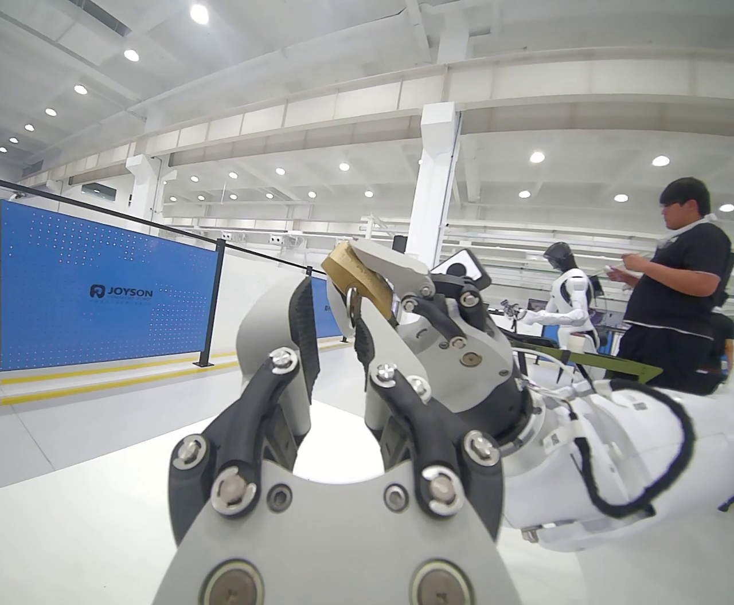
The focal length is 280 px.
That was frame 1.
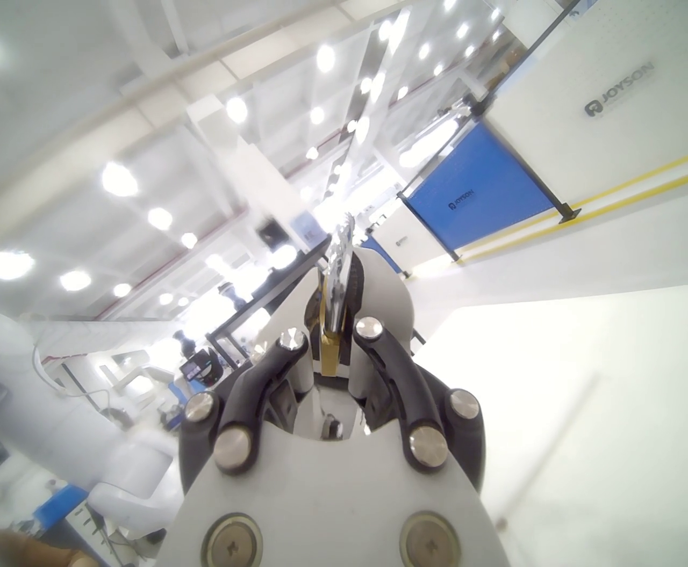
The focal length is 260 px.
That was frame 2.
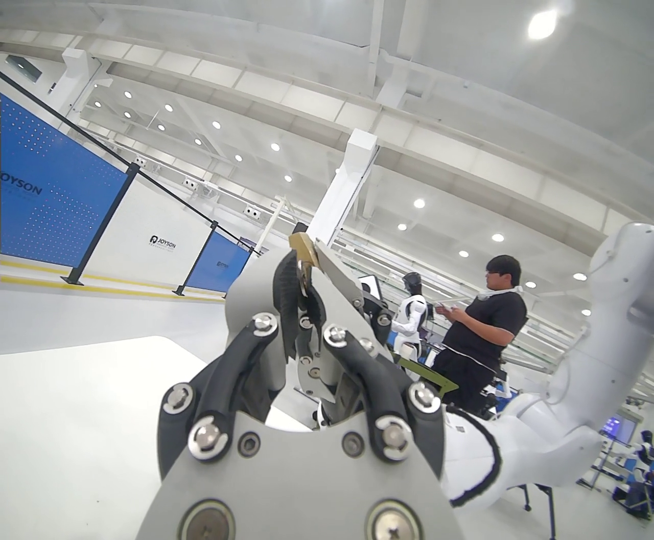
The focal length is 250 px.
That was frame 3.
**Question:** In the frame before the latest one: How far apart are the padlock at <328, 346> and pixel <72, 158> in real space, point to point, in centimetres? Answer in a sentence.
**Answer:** The padlock at <328, 346> and pixel <72, 158> sit about 314.1 centimetres from each other.

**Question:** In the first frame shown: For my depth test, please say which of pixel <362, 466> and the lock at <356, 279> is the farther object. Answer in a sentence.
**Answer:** Seen from the camera, of pixel <362, 466> and the lock at <356, 279> the further one is pixel <362, 466>.

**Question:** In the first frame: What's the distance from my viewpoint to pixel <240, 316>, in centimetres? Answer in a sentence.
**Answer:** Relative to the camera, pixel <240, 316> sits at a depth of 280.6 centimetres.

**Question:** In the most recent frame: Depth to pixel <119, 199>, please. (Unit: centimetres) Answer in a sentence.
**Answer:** From the lens, pixel <119, 199> is about 206.9 centimetres away.

